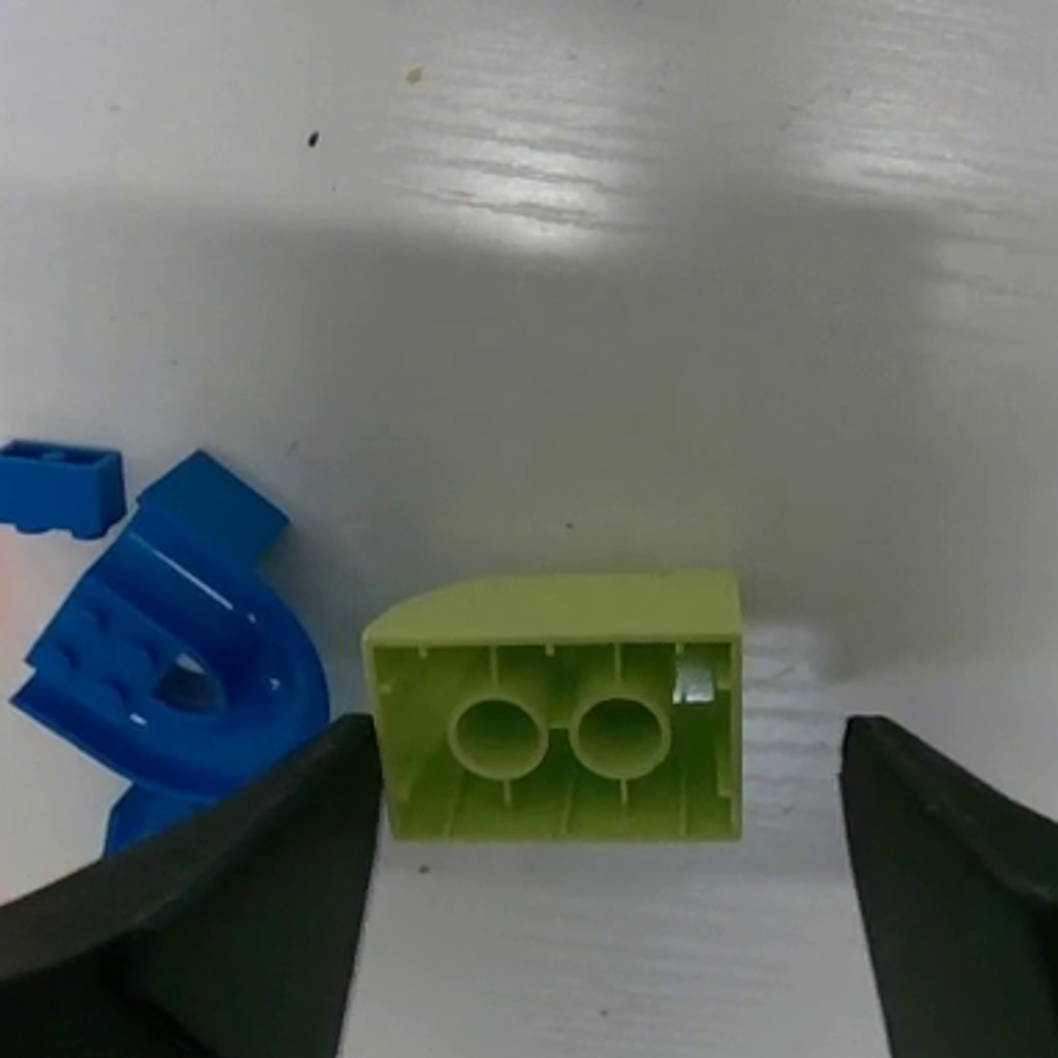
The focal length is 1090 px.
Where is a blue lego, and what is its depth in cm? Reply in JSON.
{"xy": [45, 486], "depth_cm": 14.4}
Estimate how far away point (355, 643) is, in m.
0.159
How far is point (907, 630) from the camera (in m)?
0.155
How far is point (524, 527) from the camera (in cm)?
15.1
